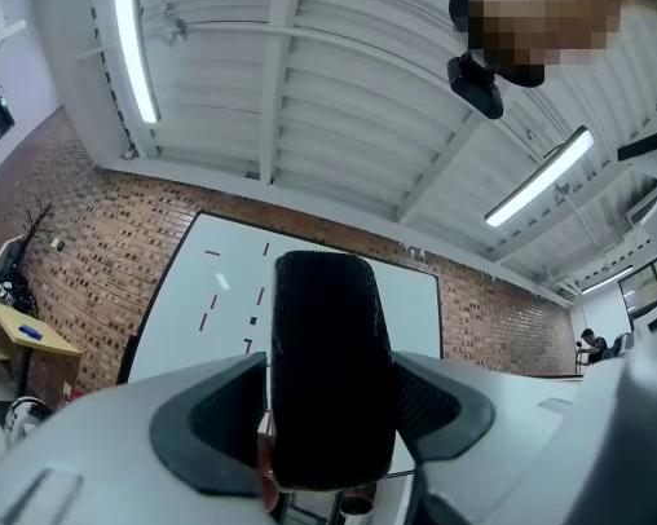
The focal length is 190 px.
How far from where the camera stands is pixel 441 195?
1913 millimetres

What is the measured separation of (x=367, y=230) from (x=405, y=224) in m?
0.578

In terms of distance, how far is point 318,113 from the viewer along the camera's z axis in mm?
1398

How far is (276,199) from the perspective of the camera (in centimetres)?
184.3

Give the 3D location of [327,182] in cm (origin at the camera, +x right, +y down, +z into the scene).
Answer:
(-0.5, -87.8, 205.9)

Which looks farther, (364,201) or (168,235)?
(364,201)

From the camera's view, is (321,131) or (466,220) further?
(466,220)

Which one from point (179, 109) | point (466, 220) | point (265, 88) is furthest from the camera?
point (466, 220)

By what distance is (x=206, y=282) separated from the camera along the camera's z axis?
2.096ft

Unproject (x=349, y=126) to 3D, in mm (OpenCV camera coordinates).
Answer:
(188, -1168, 1467)

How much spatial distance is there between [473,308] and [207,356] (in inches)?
96.66

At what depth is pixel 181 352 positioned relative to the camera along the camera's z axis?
0.513m

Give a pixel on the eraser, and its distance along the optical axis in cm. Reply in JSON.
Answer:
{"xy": [326, 367], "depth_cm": 8.8}

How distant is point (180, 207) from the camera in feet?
4.976

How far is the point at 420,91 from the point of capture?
3.641 ft

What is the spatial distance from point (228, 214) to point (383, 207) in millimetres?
1718

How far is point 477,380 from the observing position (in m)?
0.062

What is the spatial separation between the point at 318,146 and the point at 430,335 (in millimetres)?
1764
